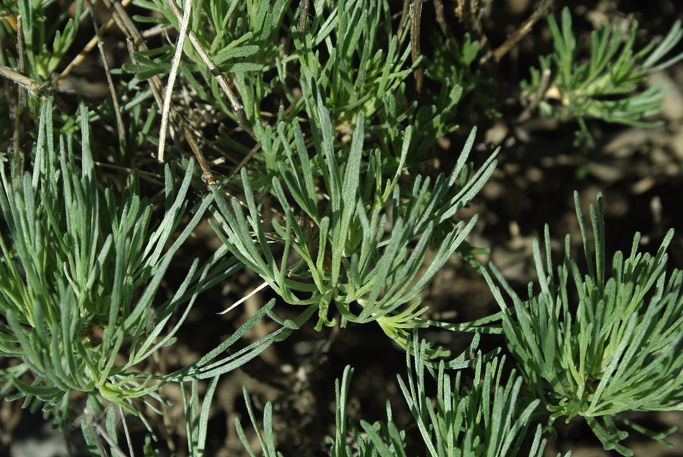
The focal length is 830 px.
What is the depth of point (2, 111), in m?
0.18
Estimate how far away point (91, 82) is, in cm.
22.5
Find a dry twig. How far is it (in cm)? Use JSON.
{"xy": [109, 82], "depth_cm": 17.2}
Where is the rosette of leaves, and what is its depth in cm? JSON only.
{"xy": [434, 421], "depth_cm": 15.4}
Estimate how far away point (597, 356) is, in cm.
16.2
